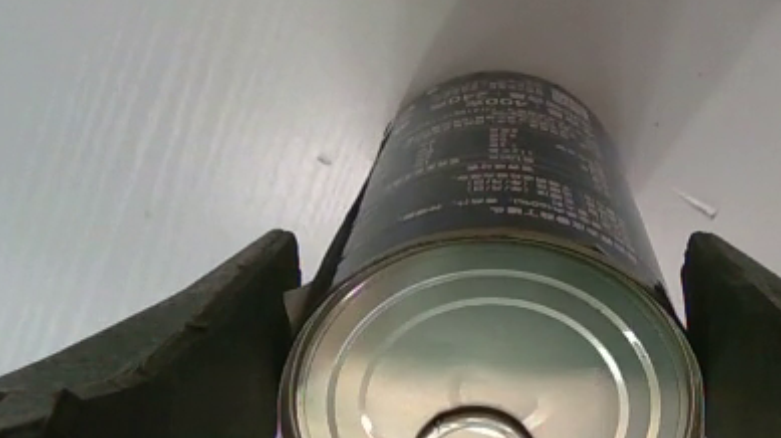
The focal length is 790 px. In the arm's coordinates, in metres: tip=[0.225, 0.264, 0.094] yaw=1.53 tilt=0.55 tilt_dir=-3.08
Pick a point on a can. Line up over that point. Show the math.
Can: at (490, 392)
Spot straight below the gripper: (494, 248)
Offset right in the image ~ 0.002 m
Offset up in the image ~ -0.013 m
Image right, in the arm's axes = (cos(yaw), sin(yaw)) = (cos(1.53), sin(1.53)) = (0.041, 0.999)
Image up, in the arm's axes = (-sin(yaw), cos(yaw)) = (-0.999, 0.041)
Move = offset right * image right + offset up * image up = 0.002 * (0.041, 0.999) + (-0.013) * (-0.999, 0.041) = (0.013, 0.001) m
New position = tip + move = (0.225, 0.264) + (0.013, 0.001) = (0.238, 0.265) m
Distance to move = sqrt(0.013**2 + 0.001**2) = 0.013 m
Lined up before moving (within 0.02 m)? 0.013 < 0.02, so yes
